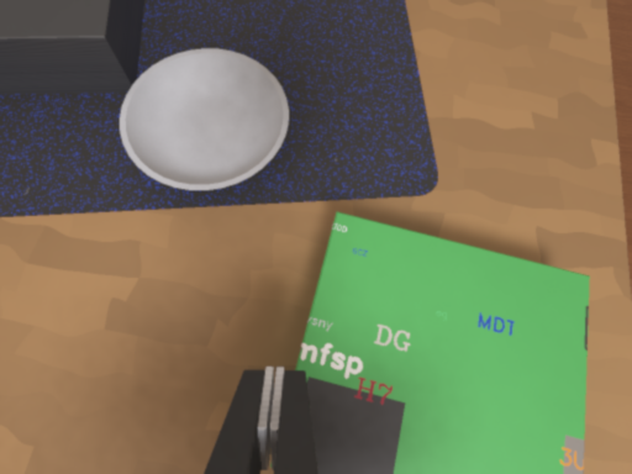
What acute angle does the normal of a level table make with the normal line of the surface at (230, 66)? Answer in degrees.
55
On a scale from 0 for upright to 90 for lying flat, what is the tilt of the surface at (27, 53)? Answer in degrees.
0
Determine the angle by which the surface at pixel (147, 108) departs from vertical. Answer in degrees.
43
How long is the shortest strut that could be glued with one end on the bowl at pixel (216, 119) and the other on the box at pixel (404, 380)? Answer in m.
0.046
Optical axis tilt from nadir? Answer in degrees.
19
